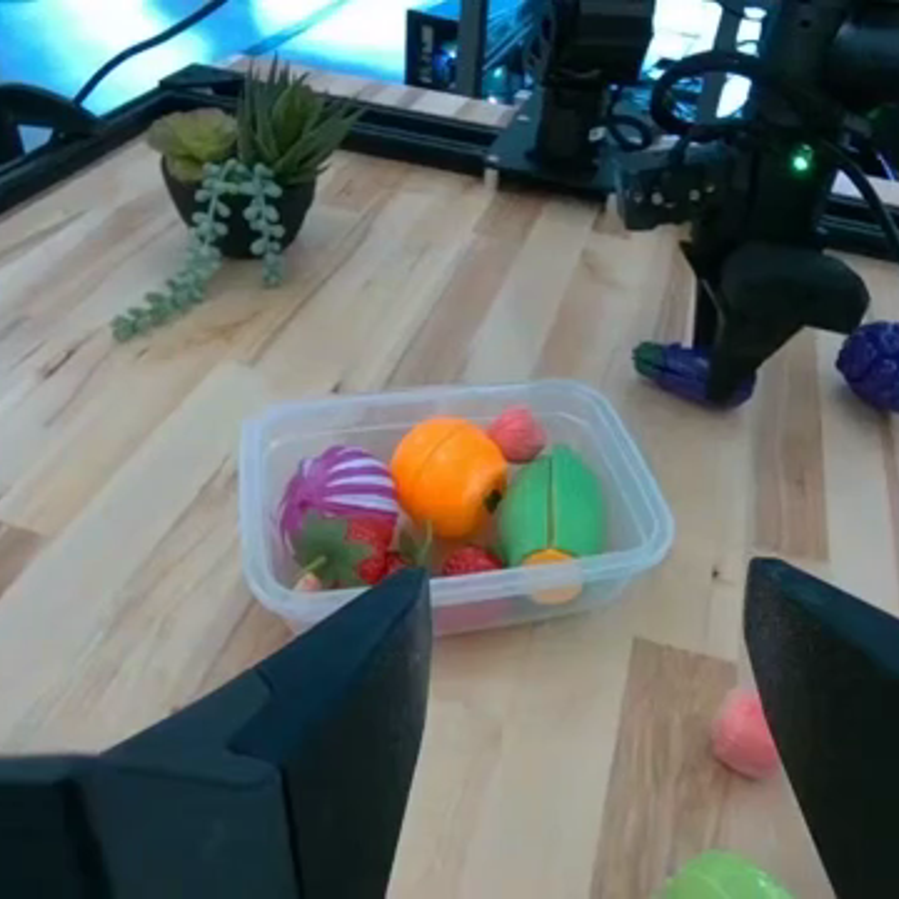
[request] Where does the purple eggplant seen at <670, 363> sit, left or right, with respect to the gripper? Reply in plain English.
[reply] To bring the tool in line with the purple eggplant seen at <670, 363>, nudge it right.
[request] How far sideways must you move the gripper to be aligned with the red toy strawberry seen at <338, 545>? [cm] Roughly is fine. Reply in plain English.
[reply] For the fingers to line up with the red toy strawberry seen at <338, 545>, the hand should shift 8 centimetres left.
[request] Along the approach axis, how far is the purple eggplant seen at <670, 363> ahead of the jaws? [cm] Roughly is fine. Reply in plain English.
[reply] The along-axis distance from the fingertips to the purple eggplant seen at <670, 363> works out to 38 centimetres.
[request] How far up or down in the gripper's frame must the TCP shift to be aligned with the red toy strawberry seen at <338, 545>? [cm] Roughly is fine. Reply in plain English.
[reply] The gripper's vertical error to the red toy strawberry seen at <338, 545>, expressed in its own frame, is 8 centimetres down.
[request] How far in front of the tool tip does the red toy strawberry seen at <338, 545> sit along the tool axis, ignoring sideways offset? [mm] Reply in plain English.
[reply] To be level with the red toy strawberry seen at <338, 545>, the gripper must still advance 184 millimetres.
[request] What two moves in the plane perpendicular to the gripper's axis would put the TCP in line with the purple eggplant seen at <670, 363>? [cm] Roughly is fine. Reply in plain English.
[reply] The sideways and vertical offset from the gripper's axis to the purple eggplant seen at <670, 363> is 8 centimetres right and 6 centimetres down.
